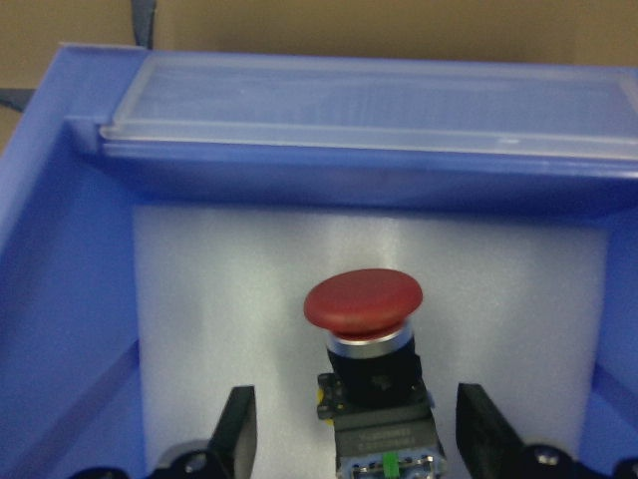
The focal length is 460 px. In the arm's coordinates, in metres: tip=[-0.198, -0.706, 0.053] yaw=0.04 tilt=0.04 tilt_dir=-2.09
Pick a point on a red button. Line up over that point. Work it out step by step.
Red button: at (362, 303)
Where the gripper would land: (355, 406)
Offset right in the image ≈ 0.002 m
Offset up in the image ≈ 0.040 m
Image right, in the arm's axes = (cos(yaw), sin(yaw)) = (cos(0.04), sin(0.04)) = (0.999, 0.040)
Image up, in the arm's axes = (-sin(yaw), cos(yaw)) = (-0.040, 0.999)
Move = offset right × image right + offset up × image up = 0.002 × (0.999, 0.040) + 0.040 × (-0.040, 0.999) = (0.000, 0.040) m
Target = tip + move = (-0.198, -0.706) + (0.000, 0.040) = (-0.198, -0.666) m
Distance to move = √(0.000² + 0.040²) = 0.040 m
Lined up already (within 0.02 m)? 0.040 ≥ 0.02, so no
